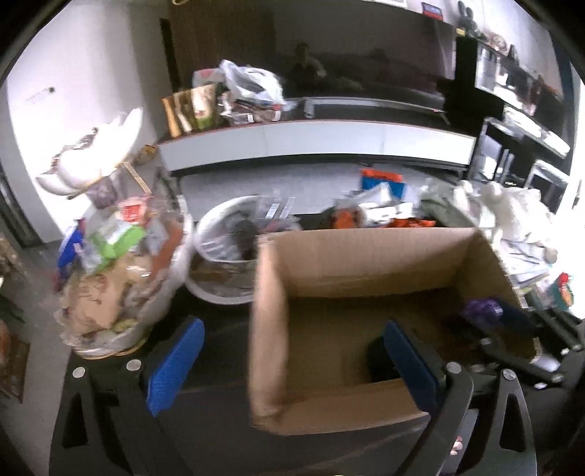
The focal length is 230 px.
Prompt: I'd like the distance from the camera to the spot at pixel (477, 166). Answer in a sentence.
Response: In camera coordinates, the spot at pixel (477, 166) has a depth of 1344 mm.

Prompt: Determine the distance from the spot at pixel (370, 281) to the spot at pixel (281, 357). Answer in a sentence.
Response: The actual distance between the spot at pixel (370, 281) and the spot at pixel (281, 357) is close to 109 mm.

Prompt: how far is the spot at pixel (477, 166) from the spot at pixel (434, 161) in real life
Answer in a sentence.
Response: The distance of the spot at pixel (434, 161) from the spot at pixel (477, 166) is about 783 mm.

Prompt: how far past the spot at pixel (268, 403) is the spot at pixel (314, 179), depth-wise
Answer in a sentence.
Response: The distance from the camera to the spot at pixel (314, 179) minus the distance to the spot at pixel (268, 403) comes out to 1183 mm.

